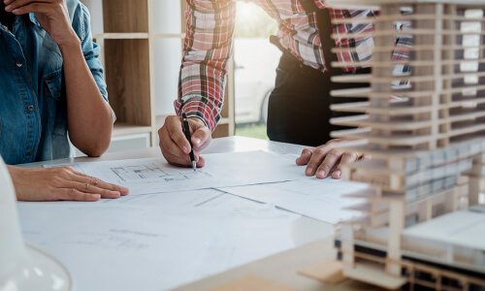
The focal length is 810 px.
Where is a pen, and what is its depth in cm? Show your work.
Position in the image: (188, 139)
Endpoints: (182, 111), (194, 170)
Apparent span = sqrt((194 - 182)^2 + (170 - 111)^2) = 60 px
Physical span: about 13.0 cm
Distance from the camera = focal length * physical span / apparent span = 810 * 13.0 / 60 = 175.5 cm
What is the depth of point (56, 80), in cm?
193.4
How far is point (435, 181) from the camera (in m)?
1.035
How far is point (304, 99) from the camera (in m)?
2.004
